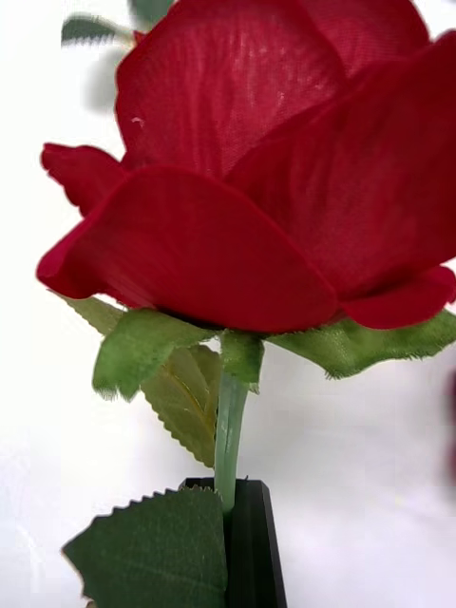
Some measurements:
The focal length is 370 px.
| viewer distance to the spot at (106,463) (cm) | 16.8 |
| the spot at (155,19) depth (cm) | 21.1 |
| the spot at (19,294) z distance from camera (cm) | 18.1 |
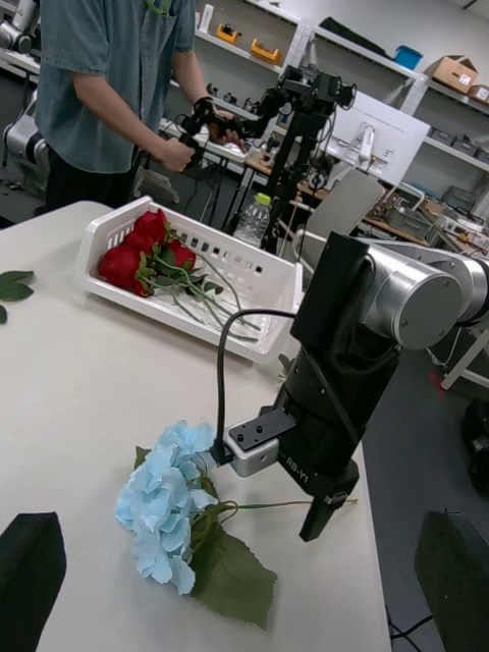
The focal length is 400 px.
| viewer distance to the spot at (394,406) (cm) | 224.3 |
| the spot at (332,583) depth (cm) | 41.7 |
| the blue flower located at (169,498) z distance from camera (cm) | 33.4 |
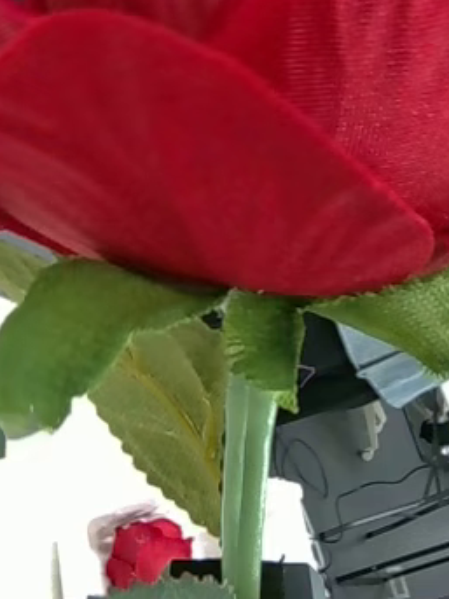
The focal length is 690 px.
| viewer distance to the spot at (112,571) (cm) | 59.8 |
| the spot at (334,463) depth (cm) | 333.0 |
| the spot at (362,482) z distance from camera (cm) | 353.6 |
